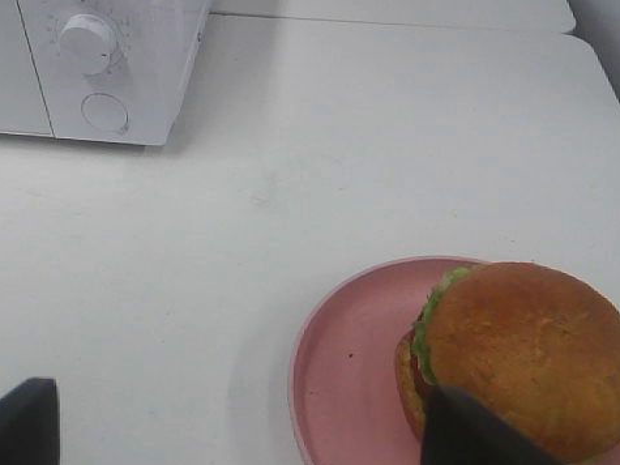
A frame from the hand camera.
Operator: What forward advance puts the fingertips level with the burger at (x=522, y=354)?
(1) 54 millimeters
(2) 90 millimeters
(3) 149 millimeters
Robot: 3
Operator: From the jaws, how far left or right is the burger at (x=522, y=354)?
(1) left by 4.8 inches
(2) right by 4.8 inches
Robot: 2
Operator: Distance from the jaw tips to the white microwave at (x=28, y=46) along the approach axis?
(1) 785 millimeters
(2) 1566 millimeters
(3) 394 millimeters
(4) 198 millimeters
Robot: 3
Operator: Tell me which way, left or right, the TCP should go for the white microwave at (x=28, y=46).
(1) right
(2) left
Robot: 2
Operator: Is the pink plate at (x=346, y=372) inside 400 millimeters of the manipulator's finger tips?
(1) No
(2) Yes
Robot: 2
